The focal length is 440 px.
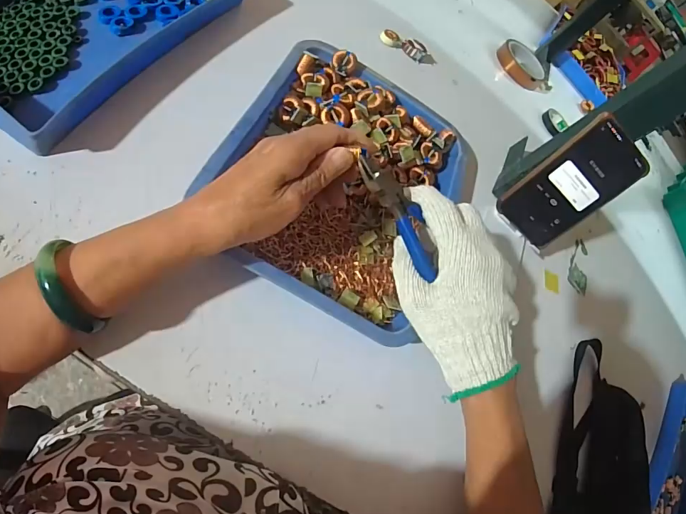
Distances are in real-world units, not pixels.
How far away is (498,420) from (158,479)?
0.789 ft

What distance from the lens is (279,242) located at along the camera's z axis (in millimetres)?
355

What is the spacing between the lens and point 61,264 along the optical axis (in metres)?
0.23

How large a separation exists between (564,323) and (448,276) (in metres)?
0.31

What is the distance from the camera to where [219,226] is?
26.4 cm

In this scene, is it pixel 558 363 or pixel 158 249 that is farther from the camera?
pixel 558 363

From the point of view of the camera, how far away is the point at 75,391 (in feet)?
2.80

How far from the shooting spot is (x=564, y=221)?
17.12 inches

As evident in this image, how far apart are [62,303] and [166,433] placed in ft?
0.62

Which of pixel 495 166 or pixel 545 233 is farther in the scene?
pixel 495 166

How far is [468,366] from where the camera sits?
296mm

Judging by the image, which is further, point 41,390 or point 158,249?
point 41,390

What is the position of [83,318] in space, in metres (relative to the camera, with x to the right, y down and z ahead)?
(-0.164, 0.036, 0.241)

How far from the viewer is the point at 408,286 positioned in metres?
0.32

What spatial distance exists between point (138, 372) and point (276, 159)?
0.18 metres

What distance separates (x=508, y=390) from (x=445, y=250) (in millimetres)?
114

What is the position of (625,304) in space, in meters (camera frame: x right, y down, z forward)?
(0.467, 0.058, 0.605)

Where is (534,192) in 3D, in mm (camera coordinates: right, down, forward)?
(201, -72, 424)

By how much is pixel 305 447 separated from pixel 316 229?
0.593 ft

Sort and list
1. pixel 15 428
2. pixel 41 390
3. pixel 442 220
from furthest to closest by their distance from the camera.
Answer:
pixel 41 390 → pixel 15 428 → pixel 442 220

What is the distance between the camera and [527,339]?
0.47m

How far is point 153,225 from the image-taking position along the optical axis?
263mm

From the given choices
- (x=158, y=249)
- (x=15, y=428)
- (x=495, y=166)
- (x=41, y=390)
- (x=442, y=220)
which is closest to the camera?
(x=158, y=249)
